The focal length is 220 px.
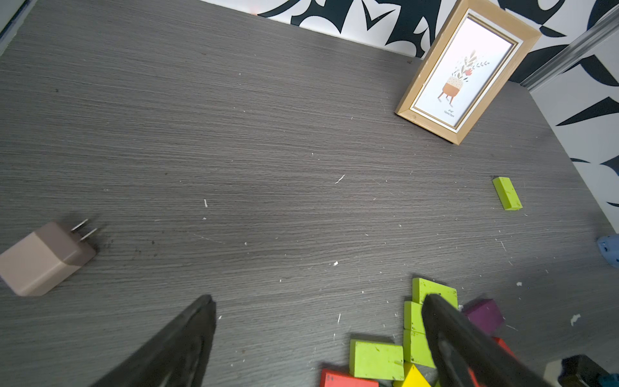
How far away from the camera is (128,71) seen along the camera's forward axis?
11.97 inches

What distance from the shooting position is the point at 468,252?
0.342 metres

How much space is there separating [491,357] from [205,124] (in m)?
0.341

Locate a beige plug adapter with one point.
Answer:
[46,258]

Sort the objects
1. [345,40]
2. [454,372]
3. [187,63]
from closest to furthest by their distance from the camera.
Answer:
1. [454,372]
2. [187,63]
3. [345,40]

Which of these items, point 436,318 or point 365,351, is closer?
point 436,318

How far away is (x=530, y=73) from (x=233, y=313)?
94.1cm

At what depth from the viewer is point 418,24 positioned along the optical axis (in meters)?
0.494

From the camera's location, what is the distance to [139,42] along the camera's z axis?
32.9cm

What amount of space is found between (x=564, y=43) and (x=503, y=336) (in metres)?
0.732

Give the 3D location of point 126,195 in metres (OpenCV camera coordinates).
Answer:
(-0.210, 0.010, 0.241)

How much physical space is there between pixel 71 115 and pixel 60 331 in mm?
220

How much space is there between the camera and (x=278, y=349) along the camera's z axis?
0.732 ft

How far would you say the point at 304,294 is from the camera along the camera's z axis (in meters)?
0.251

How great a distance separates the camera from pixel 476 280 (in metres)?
0.326

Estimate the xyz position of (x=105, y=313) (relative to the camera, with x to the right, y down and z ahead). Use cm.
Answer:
(-19.2, 10.9, 19.8)

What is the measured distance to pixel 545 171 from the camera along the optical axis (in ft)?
1.631

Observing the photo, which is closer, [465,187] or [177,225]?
[177,225]
